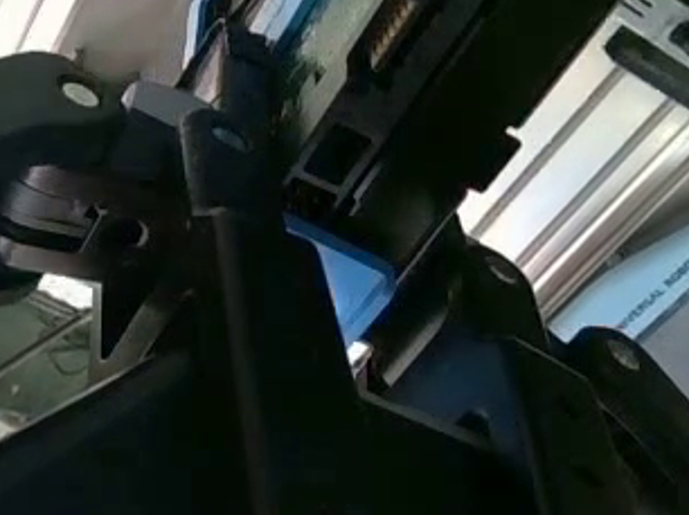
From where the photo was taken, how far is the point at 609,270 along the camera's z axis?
573 millimetres

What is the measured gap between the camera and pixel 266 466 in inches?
2.80

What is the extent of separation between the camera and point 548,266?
23.66 inches

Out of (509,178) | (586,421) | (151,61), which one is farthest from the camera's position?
(509,178)

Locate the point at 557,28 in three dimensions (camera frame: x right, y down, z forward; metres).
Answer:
(0.026, -0.029, 0.111)

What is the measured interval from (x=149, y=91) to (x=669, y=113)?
47.0cm

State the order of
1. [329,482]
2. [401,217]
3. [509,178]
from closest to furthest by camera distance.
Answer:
1. [329,482]
2. [401,217]
3. [509,178]

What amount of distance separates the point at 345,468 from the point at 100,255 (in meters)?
0.05

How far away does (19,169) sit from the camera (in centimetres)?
9.6

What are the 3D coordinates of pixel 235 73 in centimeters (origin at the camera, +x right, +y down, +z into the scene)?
(-1.7, -3.0, 14.0)

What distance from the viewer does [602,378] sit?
12.1 cm

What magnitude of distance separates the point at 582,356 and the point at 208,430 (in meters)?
0.06

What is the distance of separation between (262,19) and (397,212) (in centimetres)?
5.8

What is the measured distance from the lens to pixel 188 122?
0.12 m

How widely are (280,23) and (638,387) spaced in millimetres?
80

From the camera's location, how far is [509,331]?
0.390 ft

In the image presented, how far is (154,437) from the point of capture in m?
0.08

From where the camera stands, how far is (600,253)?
0.60 m

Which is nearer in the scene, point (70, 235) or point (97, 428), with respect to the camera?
point (97, 428)

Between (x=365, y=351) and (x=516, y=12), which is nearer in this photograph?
(x=516, y=12)

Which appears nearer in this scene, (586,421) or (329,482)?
(329,482)

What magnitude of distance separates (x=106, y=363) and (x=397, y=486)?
0.04m

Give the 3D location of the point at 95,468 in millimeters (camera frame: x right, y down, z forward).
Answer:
(-20, 17, 71)
